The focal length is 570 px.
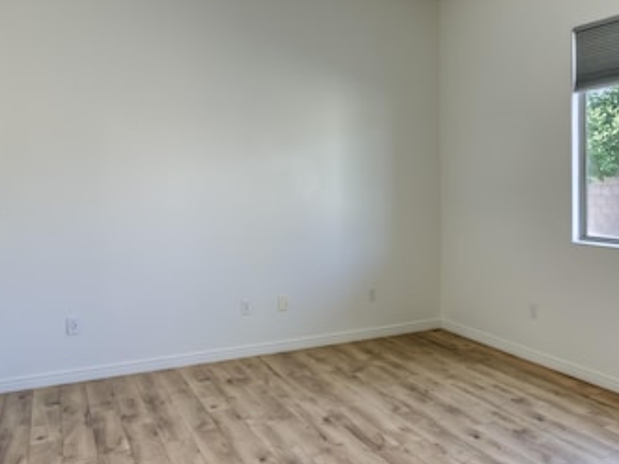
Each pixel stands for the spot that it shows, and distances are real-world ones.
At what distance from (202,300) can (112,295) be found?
2.02 ft

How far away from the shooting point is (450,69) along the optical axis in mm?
4891

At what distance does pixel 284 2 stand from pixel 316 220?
1759mm

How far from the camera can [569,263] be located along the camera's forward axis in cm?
383

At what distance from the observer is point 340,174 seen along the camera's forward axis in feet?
15.6

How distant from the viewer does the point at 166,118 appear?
4184 millimetres

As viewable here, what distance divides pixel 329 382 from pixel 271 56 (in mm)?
2471

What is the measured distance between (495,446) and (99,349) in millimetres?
2679

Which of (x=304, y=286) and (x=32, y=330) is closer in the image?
(x=32, y=330)

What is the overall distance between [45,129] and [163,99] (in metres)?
0.78

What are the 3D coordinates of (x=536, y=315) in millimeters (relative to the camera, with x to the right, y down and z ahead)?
(1677, 613, 4141)

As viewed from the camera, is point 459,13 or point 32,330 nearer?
point 32,330

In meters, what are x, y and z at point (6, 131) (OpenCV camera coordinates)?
(-1.93, -0.66, 3.83)

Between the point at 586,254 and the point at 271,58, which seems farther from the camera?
the point at 271,58

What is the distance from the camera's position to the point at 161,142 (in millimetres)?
4182

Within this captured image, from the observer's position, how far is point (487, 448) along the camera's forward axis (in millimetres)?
2928

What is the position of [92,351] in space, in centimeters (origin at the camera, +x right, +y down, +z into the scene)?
(-146, 80, 414)

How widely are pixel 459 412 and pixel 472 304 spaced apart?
5.21ft

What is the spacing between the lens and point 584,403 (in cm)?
341

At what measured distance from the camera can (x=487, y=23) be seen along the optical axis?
4.41 meters

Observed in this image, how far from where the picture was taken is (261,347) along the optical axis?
4571 mm
